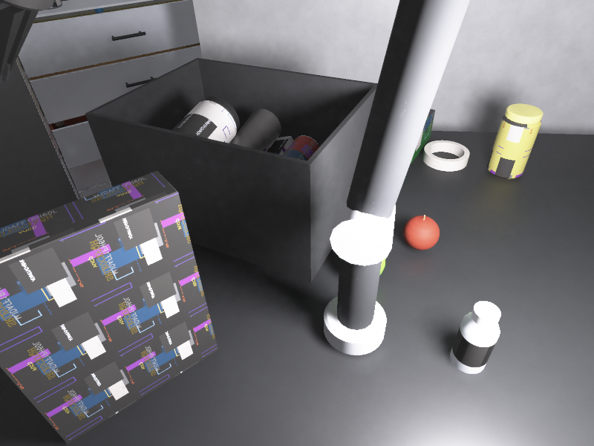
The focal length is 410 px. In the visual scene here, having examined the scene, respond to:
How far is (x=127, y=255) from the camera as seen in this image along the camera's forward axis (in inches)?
15.72

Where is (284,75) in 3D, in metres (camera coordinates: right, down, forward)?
(-0.025, -0.286, 0.794)

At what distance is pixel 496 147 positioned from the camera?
33.72 inches

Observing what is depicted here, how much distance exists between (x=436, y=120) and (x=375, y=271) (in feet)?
3.113

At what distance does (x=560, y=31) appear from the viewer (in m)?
1.091

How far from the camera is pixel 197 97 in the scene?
893 mm

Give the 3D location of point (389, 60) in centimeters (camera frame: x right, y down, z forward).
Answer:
(7.6, -13.3, 33.5)

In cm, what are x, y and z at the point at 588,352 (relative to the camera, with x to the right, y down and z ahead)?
(39.1, 17.4, 54.9)

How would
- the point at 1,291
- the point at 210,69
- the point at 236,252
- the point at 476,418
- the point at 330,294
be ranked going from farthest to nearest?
the point at 210,69 → the point at 236,252 → the point at 330,294 → the point at 476,418 → the point at 1,291

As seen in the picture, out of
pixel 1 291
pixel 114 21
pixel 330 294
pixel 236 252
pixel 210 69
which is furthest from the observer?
pixel 114 21

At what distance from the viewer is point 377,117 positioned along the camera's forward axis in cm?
36.3

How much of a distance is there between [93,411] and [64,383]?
69 millimetres

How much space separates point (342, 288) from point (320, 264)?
6.68 inches

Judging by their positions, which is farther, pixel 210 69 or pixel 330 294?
pixel 210 69

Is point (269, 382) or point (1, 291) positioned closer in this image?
point (1, 291)

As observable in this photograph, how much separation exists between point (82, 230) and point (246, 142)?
1.390 feet

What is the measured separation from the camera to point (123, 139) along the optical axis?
0.658 metres

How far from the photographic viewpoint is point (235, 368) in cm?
54.6

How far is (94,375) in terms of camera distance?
1.474 ft

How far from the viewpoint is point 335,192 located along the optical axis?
2.138 ft

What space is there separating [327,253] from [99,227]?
0.407 m

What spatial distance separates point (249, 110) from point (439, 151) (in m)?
0.455
